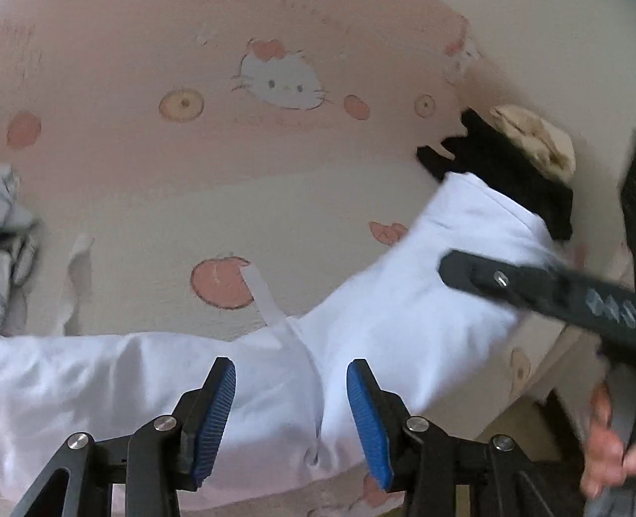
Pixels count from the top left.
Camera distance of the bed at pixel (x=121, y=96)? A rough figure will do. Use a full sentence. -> The estimated depth of the bed at pixel (x=121, y=96) from the camera is 338 mm.
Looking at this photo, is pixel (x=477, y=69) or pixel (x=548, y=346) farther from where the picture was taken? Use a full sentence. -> From the camera's viewpoint, the farther of pixel (x=477, y=69) and pixel (x=548, y=346) is pixel (x=477, y=69).
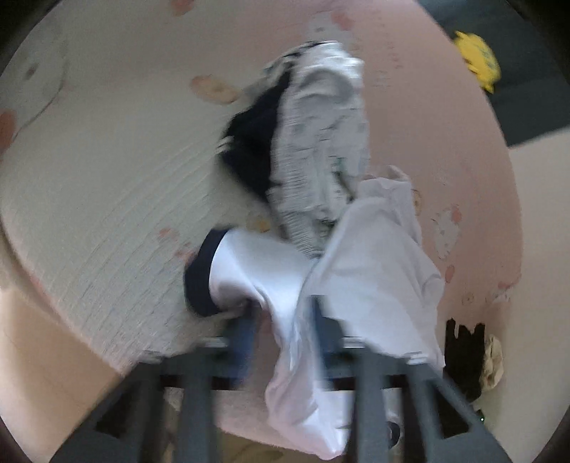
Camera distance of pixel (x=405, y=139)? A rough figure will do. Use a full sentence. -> The estimated depth of pixel (x=405, y=139) from the camera is 422 mm.
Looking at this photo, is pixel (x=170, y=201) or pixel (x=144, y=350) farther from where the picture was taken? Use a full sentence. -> From the camera's viewpoint, the farther of pixel (x=170, y=201) and pixel (x=144, y=350) is pixel (x=170, y=201).
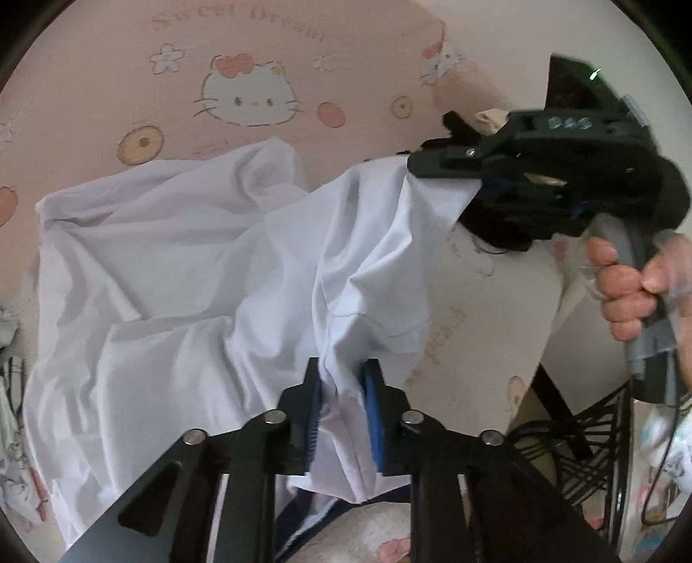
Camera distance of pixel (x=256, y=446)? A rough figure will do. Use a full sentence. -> The estimated depth of pixel (x=256, y=446) from the camera is 63 mm.
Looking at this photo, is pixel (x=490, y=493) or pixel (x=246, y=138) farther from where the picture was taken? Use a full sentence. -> From the camera's viewpoint, the farther of pixel (x=490, y=493) and pixel (x=246, y=138) is pixel (x=246, y=138).
